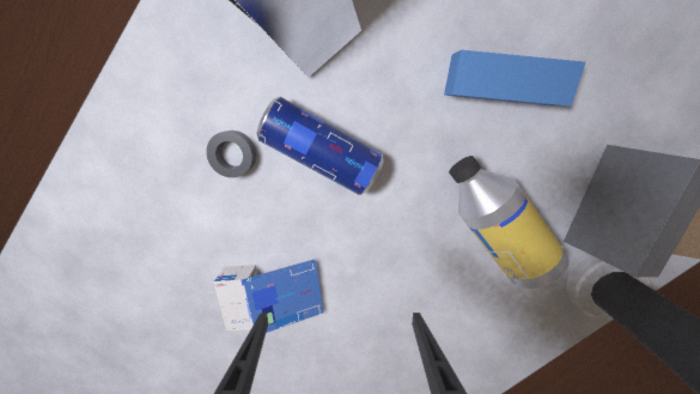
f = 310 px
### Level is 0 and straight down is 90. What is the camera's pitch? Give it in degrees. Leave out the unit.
74

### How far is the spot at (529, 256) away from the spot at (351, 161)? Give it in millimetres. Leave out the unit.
217

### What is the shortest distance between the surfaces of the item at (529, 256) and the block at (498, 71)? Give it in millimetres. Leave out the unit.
59

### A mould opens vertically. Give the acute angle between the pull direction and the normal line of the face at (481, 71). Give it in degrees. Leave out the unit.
0

